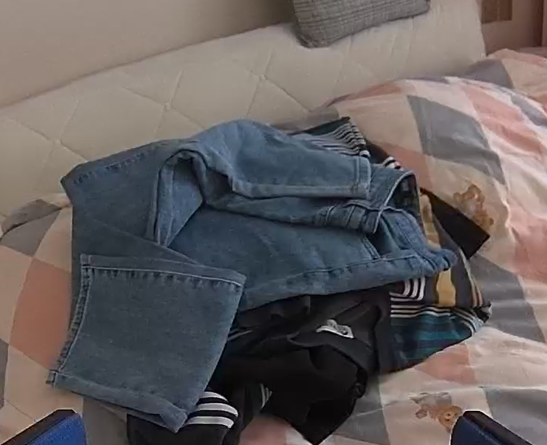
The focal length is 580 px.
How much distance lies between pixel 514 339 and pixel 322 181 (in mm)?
313

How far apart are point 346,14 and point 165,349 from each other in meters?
0.943

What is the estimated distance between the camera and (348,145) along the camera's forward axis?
2.797 feet

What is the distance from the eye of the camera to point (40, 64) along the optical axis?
1.111m

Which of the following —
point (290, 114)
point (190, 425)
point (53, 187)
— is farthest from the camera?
point (290, 114)

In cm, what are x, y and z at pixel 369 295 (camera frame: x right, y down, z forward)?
(11.3, 8.4, 66.4)

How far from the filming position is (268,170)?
73.3cm

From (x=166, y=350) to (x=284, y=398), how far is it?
0.442ft

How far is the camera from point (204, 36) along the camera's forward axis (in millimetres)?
1277

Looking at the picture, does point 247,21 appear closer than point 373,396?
No

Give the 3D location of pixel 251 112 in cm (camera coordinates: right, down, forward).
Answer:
(-4.4, -22.3, 115.8)

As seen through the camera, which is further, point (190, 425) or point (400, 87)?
point (400, 87)

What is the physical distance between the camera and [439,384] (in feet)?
2.054

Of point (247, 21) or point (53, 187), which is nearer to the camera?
point (53, 187)

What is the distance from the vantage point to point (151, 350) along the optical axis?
0.583m

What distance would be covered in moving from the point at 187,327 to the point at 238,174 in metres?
0.222

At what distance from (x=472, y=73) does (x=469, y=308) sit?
70.4 centimetres

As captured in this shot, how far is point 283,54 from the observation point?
47.67 inches

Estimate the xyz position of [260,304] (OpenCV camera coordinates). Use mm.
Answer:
(-14, 86, 608)

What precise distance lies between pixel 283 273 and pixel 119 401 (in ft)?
0.730

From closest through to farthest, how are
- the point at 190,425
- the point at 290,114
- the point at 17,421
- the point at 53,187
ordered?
the point at 190,425 → the point at 17,421 → the point at 53,187 → the point at 290,114

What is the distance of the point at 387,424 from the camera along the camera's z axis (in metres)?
0.597

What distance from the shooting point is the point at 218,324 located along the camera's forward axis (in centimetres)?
57.1
